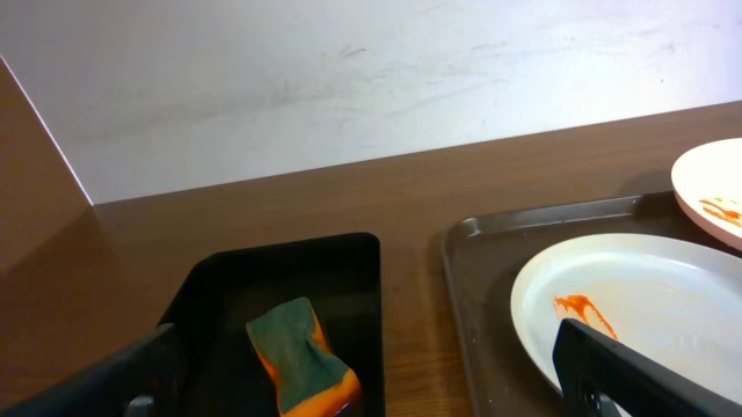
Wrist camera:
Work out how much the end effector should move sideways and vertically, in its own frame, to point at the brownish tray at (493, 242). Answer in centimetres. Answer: Right 12.4 cm, down 12.7 cm.
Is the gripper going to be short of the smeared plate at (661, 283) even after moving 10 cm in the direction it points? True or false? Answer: True.
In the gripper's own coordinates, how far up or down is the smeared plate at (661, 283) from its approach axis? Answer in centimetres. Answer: Down 11.2 cm.
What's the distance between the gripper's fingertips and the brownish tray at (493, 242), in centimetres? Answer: 31.5 cm.
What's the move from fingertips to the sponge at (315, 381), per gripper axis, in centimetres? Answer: Left 3.7 cm, down 14.1 cm, forward 10.3 cm.
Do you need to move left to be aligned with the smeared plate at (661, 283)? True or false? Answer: False.
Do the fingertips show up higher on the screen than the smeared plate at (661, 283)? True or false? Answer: False.
